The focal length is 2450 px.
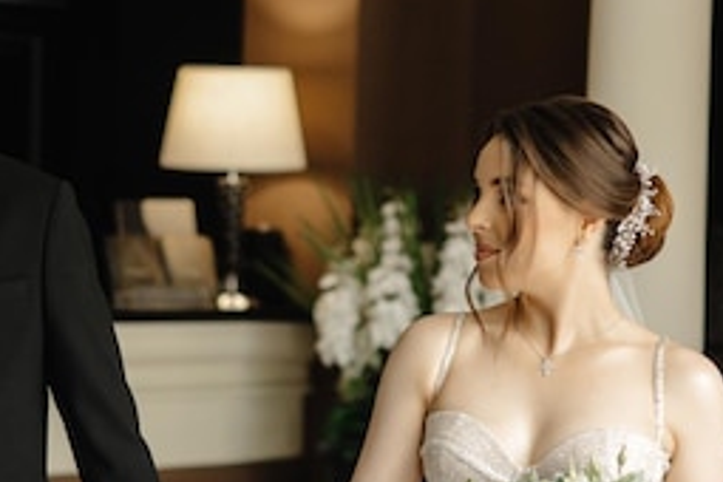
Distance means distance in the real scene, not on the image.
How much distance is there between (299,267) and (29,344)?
452cm

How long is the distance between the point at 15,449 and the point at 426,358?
596mm

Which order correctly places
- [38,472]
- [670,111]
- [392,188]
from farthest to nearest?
[392,188] > [670,111] > [38,472]

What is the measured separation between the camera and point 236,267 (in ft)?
25.1

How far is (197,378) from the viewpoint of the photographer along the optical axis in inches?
274

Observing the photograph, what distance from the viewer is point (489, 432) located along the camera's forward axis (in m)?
3.33

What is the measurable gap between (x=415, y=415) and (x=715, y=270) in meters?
3.69

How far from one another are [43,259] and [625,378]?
0.80 meters

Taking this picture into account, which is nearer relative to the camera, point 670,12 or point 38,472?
point 38,472

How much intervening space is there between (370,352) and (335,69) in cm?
128

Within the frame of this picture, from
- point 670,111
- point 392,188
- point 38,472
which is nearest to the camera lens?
point 38,472

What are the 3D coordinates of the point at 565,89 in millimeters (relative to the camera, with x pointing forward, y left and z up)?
(7656, -631, 469)

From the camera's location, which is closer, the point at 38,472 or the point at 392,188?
the point at 38,472

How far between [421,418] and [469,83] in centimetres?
459

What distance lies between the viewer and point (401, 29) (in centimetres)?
778

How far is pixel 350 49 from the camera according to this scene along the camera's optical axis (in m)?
7.67

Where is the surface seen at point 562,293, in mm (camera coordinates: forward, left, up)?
(3368, -275, -72)

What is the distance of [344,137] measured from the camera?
771cm

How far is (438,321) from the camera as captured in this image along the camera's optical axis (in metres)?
3.51

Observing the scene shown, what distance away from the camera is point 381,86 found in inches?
304

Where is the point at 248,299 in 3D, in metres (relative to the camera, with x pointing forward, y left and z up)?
(7.78, 0.36, -0.18)

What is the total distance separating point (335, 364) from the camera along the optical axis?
274 inches

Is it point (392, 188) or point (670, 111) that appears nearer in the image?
point (670, 111)
